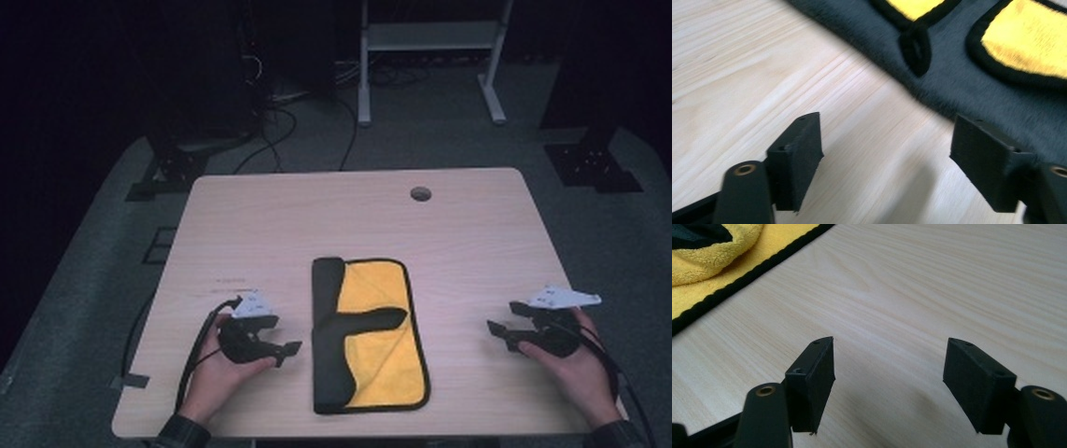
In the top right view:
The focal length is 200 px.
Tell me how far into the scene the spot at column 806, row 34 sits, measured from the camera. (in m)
0.151 metres.
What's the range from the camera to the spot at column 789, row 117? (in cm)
11.9 centimetres.
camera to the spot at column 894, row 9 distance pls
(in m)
0.159 metres.
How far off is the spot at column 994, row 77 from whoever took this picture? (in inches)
5.8 inches.
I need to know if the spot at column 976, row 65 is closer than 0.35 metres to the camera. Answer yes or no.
Yes.
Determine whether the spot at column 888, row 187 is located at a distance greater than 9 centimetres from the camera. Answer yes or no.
Yes.
